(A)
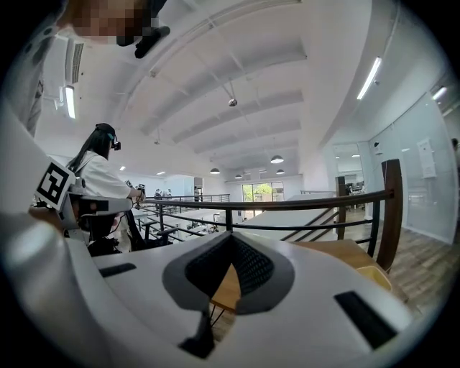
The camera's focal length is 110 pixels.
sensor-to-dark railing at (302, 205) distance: 0.79 meters
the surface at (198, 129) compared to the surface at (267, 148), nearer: the surface at (198, 129)
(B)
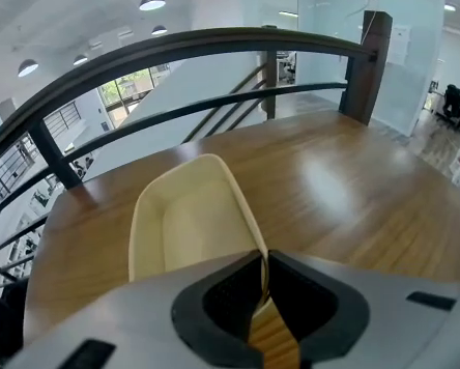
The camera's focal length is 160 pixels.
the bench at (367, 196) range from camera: 0.22 meters
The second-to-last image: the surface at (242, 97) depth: 2.96 meters
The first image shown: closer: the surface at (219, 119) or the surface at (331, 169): the surface at (331, 169)
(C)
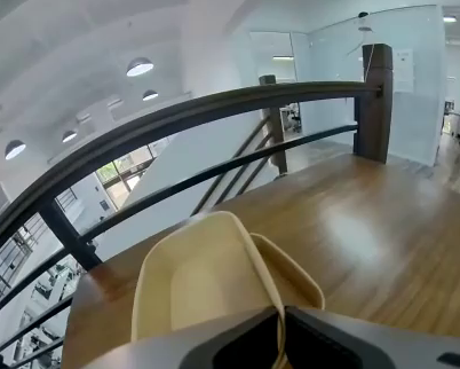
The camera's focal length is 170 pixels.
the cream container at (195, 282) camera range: 0.17 meters
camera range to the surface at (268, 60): 3.66 meters
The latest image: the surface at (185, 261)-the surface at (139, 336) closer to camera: the surface at (139, 336)
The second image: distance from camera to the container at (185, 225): 0.19 meters
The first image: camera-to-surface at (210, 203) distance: 1.23 meters
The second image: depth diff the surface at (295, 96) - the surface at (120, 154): 1.21 meters
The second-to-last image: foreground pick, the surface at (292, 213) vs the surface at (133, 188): the surface at (292, 213)
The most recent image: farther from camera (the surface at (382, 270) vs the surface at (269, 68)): the surface at (269, 68)
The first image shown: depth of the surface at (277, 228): 0.92 meters
